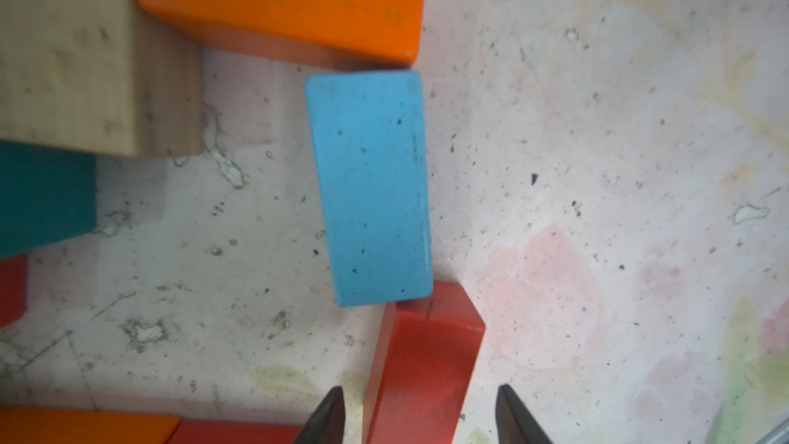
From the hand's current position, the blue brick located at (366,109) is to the left.
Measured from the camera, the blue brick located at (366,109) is 7 centimeters away.
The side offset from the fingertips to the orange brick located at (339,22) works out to 2 centimeters to the left.
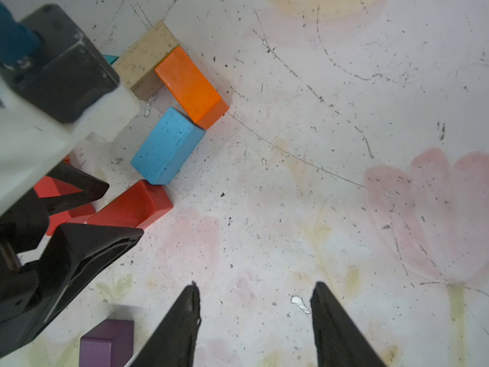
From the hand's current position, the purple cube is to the left.
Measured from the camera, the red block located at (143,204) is 21 centimeters away.
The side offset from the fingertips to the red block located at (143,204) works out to 9 centimeters to the left.
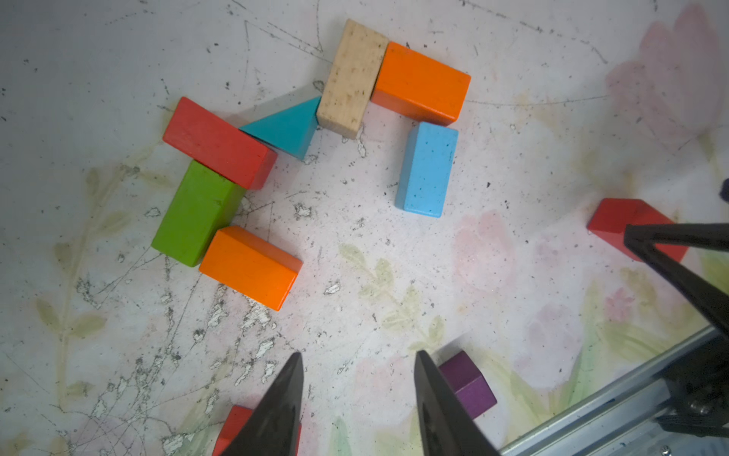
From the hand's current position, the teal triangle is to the left.
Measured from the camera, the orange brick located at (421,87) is 17 centimeters away.
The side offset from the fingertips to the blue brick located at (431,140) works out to 5 centimeters to the right.
